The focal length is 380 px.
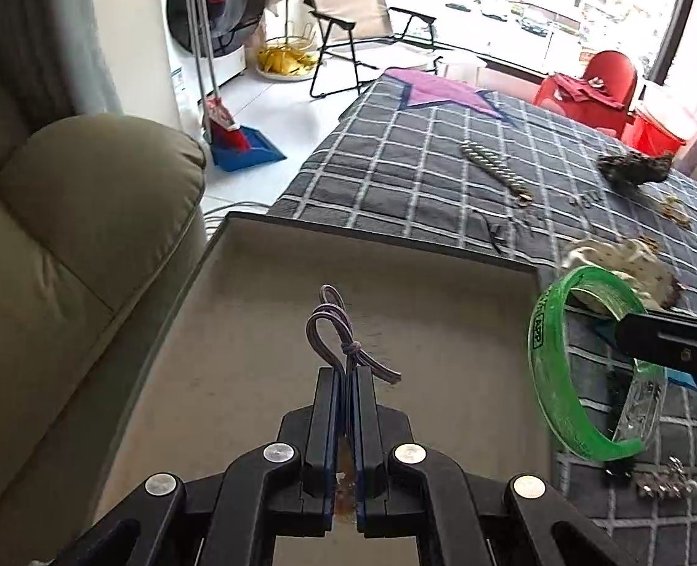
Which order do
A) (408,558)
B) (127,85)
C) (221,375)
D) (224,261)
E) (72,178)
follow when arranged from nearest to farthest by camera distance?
(408,558)
(221,375)
(224,261)
(72,178)
(127,85)

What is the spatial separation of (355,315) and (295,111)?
147.1 centimetres

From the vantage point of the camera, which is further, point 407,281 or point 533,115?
point 533,115

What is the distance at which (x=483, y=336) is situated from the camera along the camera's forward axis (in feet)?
0.749

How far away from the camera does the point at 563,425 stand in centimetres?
10.1

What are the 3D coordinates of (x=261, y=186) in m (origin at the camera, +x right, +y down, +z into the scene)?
(-0.277, -0.306, 1.166)

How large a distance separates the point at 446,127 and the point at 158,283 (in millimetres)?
400

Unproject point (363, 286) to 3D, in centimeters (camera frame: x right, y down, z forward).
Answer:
(1.0, 0.2, 24.4)

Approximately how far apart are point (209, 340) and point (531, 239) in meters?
0.260

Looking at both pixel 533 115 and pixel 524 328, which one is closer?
pixel 524 328

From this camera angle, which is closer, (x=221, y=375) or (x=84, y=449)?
(x=221, y=375)

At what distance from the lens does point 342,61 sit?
5.337ft

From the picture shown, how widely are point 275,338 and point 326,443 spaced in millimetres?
139

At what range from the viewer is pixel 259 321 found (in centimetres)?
22.4

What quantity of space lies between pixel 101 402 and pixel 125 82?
74.5 cm

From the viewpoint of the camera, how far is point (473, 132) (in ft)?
1.321

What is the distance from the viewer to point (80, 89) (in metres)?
0.556

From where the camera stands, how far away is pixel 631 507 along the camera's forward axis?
0.159 meters

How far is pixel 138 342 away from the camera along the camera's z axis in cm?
43.4

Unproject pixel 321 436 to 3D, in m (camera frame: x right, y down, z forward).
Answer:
(-0.007, 0.037, 0.086)

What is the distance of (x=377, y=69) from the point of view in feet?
4.084

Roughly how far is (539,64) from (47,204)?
7.342 feet

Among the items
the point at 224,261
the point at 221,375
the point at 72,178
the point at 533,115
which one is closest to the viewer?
the point at 221,375
